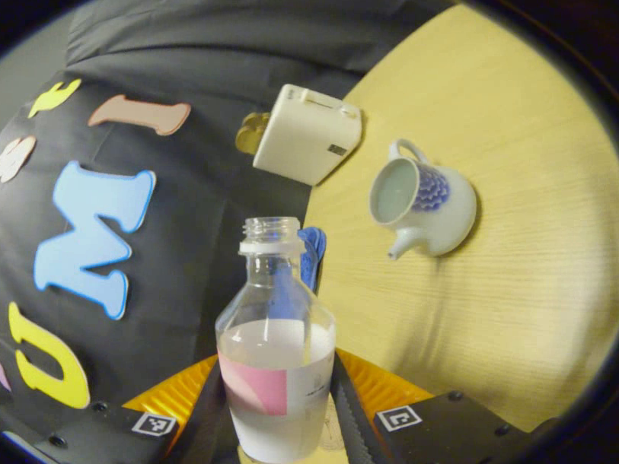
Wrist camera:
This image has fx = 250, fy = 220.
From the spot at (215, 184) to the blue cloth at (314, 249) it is 28 cm.
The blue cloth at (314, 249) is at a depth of 47 cm.
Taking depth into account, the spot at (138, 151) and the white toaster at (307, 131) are 41 cm apart.
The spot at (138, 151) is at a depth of 45 cm.
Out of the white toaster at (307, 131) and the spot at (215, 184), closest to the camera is the white toaster at (307, 131).
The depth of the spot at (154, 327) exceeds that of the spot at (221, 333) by 31 cm.
